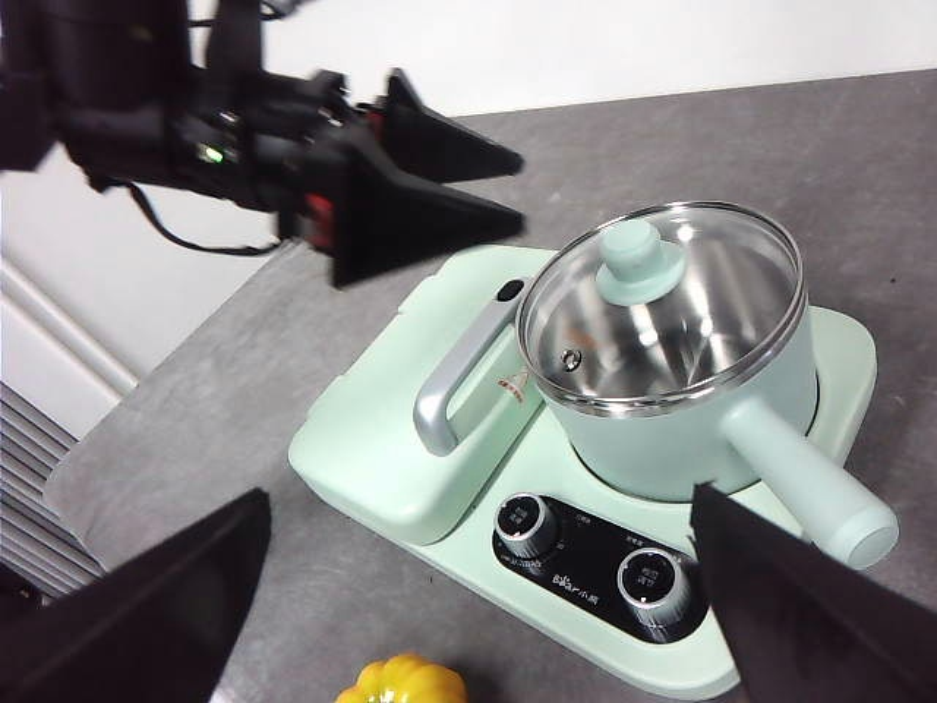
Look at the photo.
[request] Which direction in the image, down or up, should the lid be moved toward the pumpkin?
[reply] down
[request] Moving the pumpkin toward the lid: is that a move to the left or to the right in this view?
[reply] right
